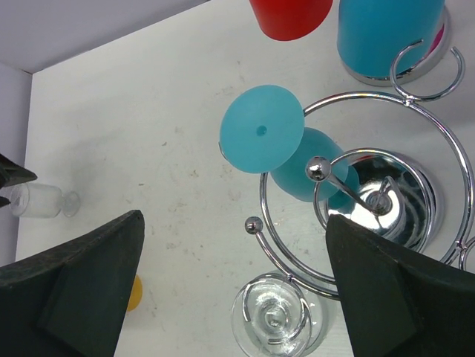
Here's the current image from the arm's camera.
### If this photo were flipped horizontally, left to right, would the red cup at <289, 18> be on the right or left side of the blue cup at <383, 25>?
Right

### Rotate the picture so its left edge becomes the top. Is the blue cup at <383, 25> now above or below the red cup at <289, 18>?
Below

